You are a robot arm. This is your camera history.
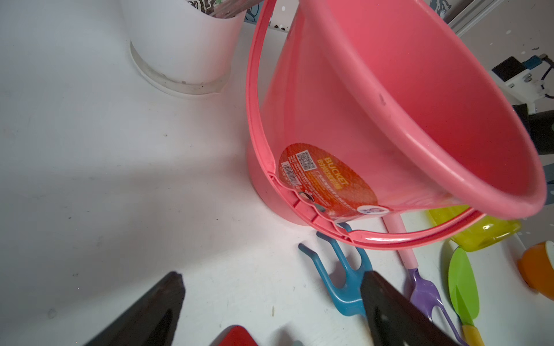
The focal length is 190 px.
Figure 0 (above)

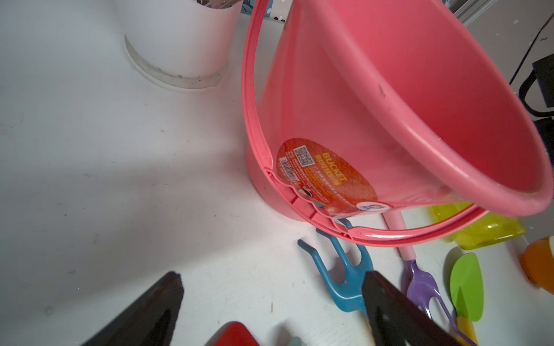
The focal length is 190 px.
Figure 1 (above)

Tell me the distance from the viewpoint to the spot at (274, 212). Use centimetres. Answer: 23.2 cm
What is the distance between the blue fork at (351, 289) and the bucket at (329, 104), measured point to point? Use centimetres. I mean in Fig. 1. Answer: 19.8 cm
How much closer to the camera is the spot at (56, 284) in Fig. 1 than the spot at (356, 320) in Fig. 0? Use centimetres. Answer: 8.5 cm
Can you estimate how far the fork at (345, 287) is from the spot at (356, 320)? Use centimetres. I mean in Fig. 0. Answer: 4.6 cm
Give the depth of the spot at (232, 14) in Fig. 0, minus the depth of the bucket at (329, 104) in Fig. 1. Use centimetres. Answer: 8.3 cm
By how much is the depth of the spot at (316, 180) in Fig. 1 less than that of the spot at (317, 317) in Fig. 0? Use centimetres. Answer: 6.9 cm
